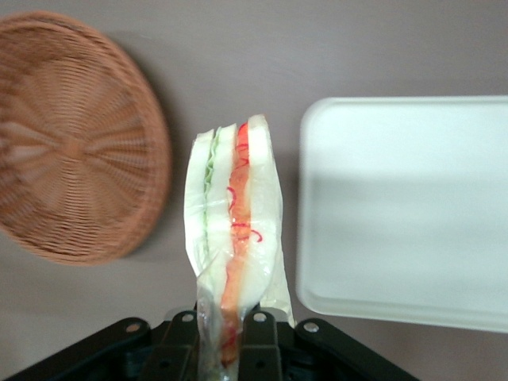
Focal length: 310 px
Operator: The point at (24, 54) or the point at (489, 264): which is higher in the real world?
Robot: It's the point at (24, 54).
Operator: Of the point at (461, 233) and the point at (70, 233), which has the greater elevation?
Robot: The point at (70, 233) is higher.
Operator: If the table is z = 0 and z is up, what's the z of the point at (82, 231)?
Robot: Its height is 0.02 m.
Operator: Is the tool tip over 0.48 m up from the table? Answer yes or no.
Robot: No.
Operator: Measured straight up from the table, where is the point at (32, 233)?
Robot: Its height is 0.04 m.
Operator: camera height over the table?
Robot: The camera is at 0.37 m.
